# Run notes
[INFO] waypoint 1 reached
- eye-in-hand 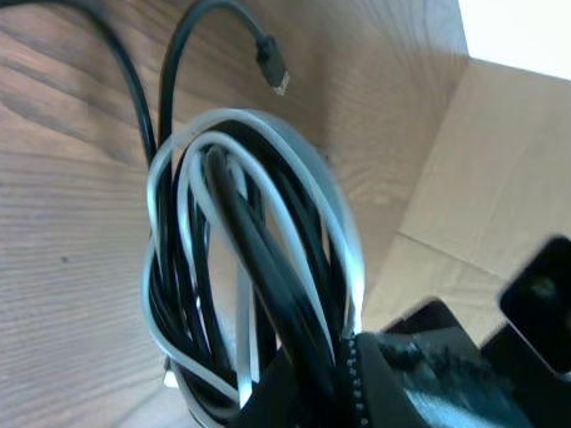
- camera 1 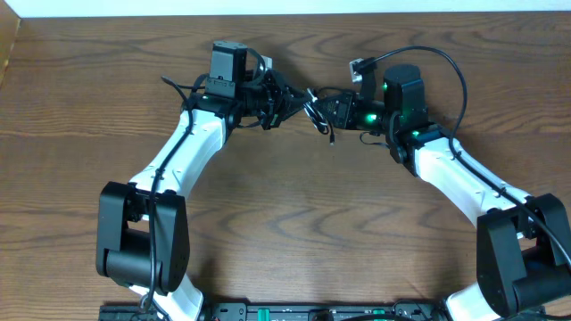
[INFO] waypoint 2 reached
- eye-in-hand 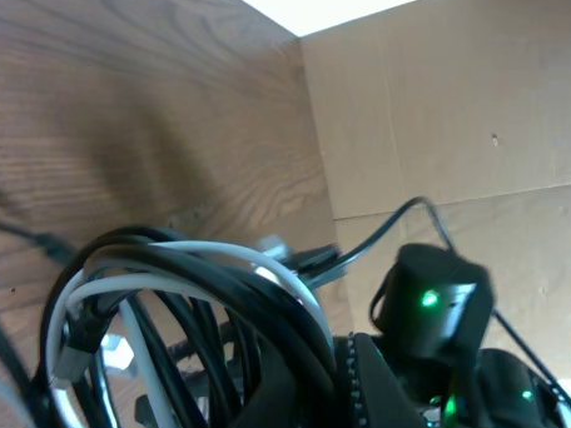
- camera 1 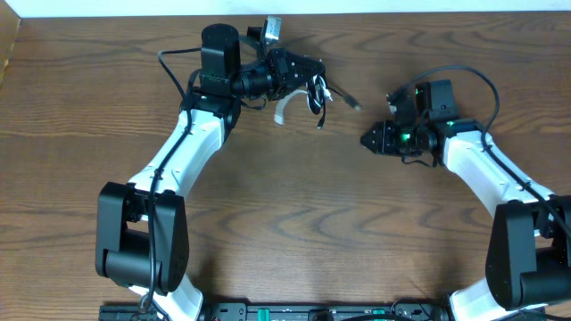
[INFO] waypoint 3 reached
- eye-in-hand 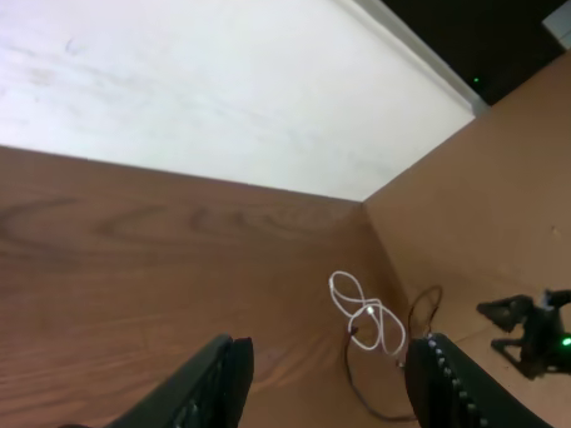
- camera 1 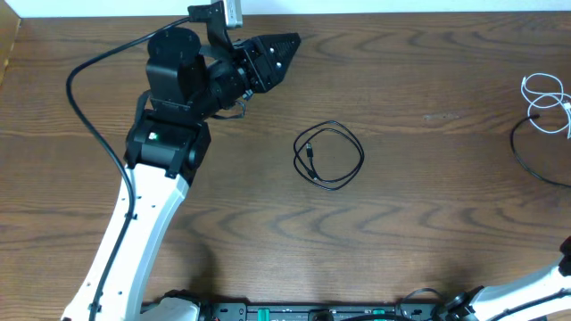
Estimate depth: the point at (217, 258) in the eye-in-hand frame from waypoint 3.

It's about 632 millimetres away.

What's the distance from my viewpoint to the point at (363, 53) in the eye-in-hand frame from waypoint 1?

That's 426 millimetres.

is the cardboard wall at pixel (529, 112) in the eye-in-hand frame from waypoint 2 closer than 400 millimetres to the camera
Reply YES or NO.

NO

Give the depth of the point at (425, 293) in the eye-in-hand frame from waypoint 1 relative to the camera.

I'd estimate 869 millimetres.

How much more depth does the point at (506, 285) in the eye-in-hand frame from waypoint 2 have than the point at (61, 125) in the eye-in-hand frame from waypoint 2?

Around 472 millimetres deeper.

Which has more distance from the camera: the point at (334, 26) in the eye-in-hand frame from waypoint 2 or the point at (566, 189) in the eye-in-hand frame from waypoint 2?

The point at (334, 26) in the eye-in-hand frame from waypoint 2 is deeper.

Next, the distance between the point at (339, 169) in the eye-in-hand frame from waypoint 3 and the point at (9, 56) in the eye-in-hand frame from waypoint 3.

Roughly 598 millimetres in a straight line.

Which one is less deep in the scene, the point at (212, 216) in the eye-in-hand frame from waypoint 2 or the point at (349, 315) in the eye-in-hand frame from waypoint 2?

The point at (212, 216) in the eye-in-hand frame from waypoint 2 is nearer the lens.

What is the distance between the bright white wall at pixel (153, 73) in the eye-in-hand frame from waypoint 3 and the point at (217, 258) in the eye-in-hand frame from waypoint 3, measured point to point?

Best guess: 278 millimetres.

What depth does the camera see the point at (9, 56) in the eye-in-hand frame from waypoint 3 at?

Maybe 409 millimetres.

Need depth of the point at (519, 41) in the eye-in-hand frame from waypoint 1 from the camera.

It's about 691 millimetres away.

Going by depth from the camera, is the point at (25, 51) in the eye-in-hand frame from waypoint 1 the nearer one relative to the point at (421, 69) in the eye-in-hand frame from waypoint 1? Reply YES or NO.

YES

